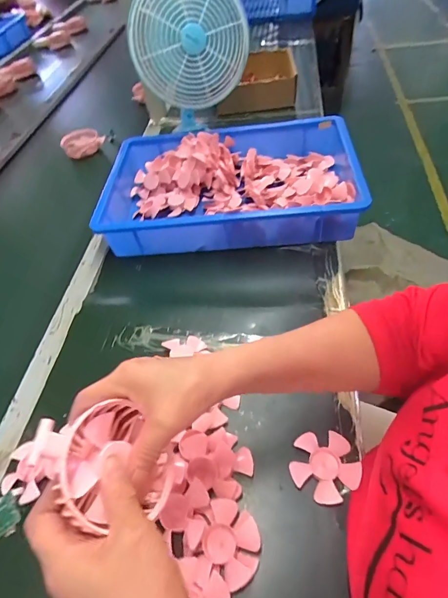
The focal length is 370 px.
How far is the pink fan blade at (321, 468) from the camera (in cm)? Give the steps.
Edges: (329, 431), (329, 506)
Real size ≈ 8.1 cm
Size in pixels = 506 - 431 = 75 px
Distance = focal length × real size / size in pixels = 370 × 8.1 / 75 = 40.0 cm
